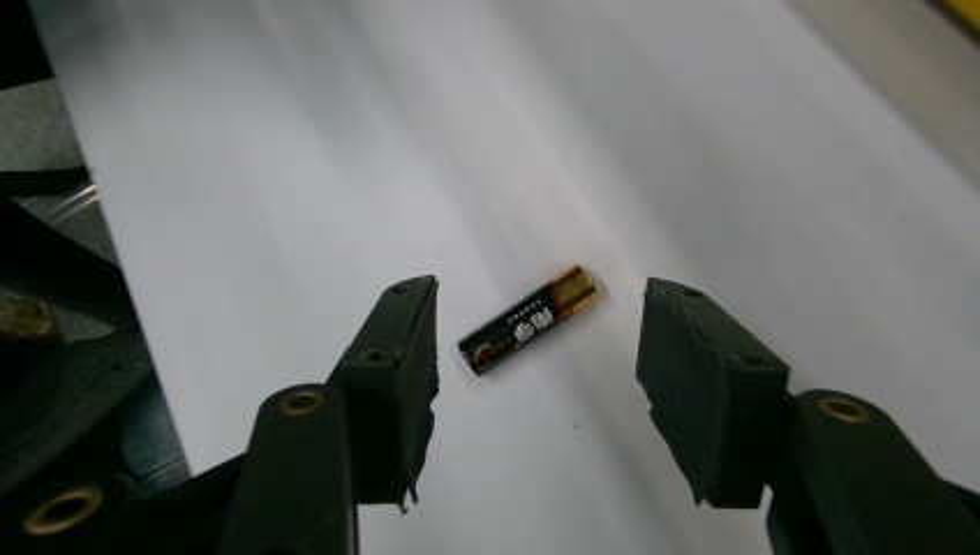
The span of the battery along its longest direction is 49 mm.
The camera is separated from the battery by 166 mm.
Edge to edge, the battery spans 13 mm.
